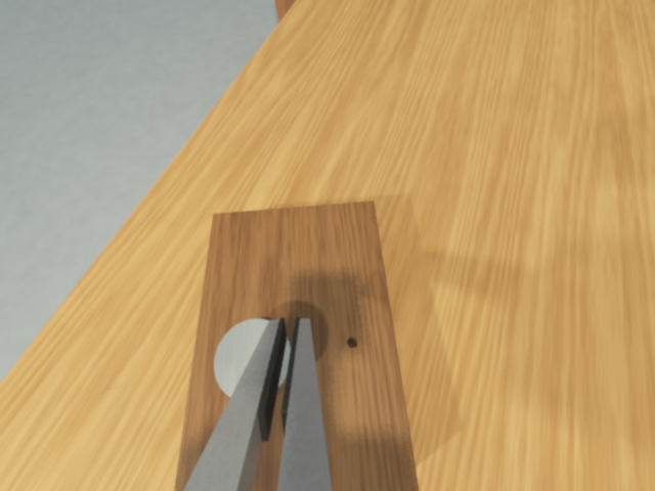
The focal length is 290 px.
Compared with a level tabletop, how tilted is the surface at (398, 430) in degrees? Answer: Roughly 0 deg.
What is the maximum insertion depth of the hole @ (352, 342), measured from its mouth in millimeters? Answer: Roughly 4 mm.
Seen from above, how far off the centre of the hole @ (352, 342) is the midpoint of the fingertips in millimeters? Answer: Roughly 22 mm.
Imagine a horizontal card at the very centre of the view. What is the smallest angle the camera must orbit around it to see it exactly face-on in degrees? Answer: Roughly 26 deg.
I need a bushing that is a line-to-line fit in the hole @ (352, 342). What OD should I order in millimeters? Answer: Roughly 5 mm.
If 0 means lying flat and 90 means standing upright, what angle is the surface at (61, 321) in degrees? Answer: Roughly 0 deg.
